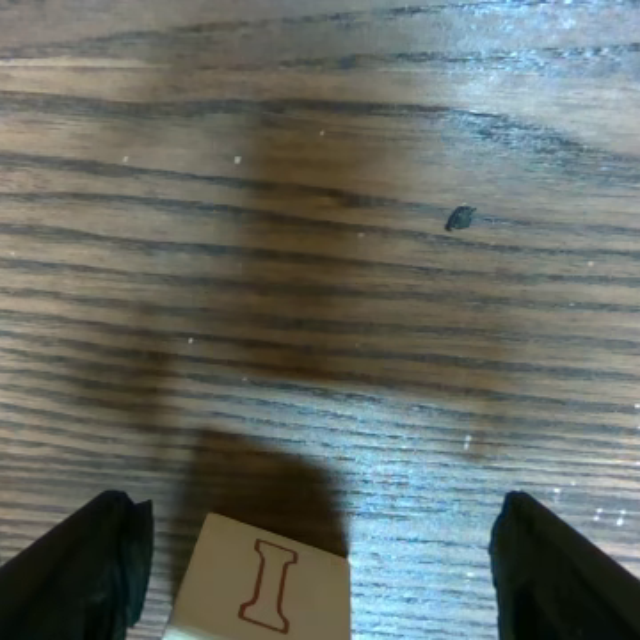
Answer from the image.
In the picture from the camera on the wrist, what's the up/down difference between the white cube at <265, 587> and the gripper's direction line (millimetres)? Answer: Down by 16 millimetres.
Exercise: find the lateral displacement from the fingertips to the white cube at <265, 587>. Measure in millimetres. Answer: Left by 5 millimetres.
